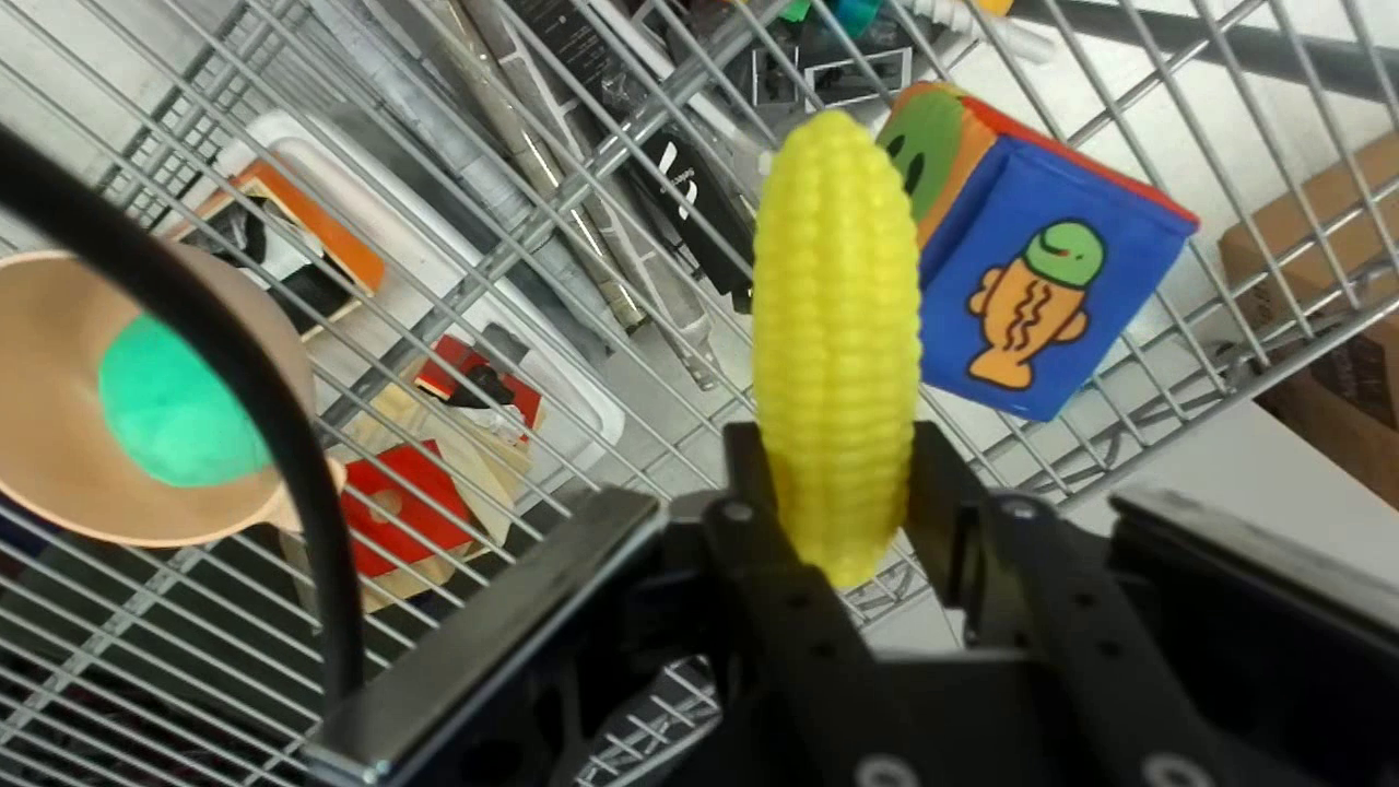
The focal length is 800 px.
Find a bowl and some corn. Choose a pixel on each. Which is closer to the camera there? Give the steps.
Bowl: at (49, 351), depth ≈ 28.1 cm
Corn: at (836, 329), depth ≈ 14.9 cm
Compare the depths: 14.9 < 28.1
Closer: corn
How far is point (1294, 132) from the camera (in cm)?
103.9
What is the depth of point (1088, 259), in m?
0.256
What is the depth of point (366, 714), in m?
0.084
